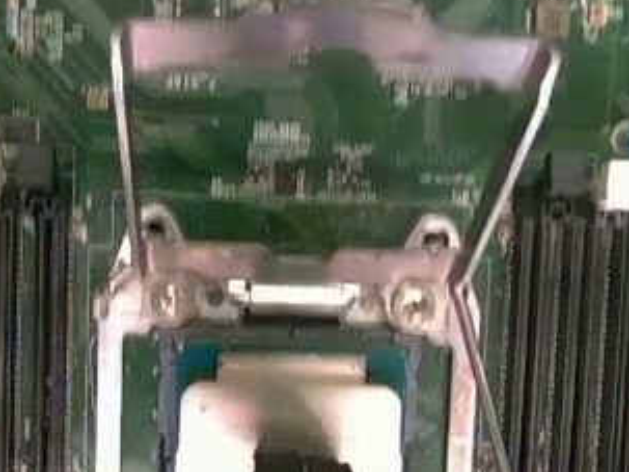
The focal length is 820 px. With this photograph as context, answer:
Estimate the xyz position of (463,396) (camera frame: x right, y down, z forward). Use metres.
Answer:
(0.030, 0.032, 0.171)

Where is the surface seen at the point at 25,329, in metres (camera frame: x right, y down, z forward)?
(-0.057, 0.018, 0.161)

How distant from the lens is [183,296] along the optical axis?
0.160 metres

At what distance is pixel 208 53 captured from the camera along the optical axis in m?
0.156

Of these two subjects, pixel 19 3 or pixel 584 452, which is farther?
pixel 584 452

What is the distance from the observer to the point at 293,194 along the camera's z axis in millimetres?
165

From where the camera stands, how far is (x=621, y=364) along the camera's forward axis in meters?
0.173

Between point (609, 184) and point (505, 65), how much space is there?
31 millimetres

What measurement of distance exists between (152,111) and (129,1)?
0.072 feet

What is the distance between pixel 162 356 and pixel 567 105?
0.095 metres

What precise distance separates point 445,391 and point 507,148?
0.050m

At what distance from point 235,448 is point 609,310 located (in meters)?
0.079

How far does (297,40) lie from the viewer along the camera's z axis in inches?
6.28

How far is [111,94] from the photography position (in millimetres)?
158

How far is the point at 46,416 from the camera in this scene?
164 millimetres

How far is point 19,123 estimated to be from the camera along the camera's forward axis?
15.8 centimetres

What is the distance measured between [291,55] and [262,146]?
0.019 meters

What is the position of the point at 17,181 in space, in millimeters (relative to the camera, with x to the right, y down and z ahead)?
(-55, -10, 149)

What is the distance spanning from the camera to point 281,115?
0.162 m
